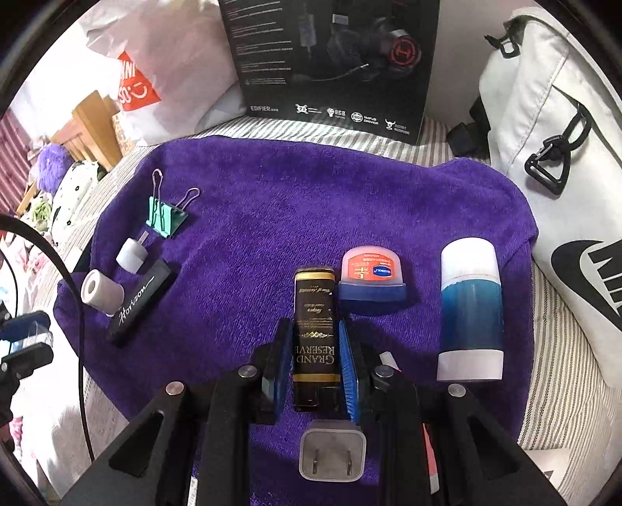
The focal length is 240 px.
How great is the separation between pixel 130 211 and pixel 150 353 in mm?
135

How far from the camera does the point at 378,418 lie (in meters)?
0.07

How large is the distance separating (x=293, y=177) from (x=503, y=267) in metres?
0.16

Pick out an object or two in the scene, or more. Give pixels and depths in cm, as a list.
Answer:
- red-lidded jar [371,274]: 12.0 cm
- purple towel [272,218]: 16.7 cm

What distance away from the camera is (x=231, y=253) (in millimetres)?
156

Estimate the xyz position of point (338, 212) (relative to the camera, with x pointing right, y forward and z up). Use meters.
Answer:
(0.015, 0.163, 0.037)

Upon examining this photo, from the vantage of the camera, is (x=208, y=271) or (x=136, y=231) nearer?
(x=208, y=271)

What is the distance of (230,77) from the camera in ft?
0.68

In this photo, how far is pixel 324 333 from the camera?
116 millimetres

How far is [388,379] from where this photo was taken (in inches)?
2.92

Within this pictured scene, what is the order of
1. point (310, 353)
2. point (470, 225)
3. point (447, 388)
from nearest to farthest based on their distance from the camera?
point (447, 388), point (310, 353), point (470, 225)

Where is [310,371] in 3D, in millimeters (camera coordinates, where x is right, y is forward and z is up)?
(-3, 108, -52)

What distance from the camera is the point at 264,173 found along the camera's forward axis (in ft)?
0.58

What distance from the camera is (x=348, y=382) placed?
8.2 cm

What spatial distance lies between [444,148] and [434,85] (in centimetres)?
9.2

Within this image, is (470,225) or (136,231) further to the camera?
(136,231)

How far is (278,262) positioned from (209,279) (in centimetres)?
4.9

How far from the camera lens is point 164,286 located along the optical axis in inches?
5.62
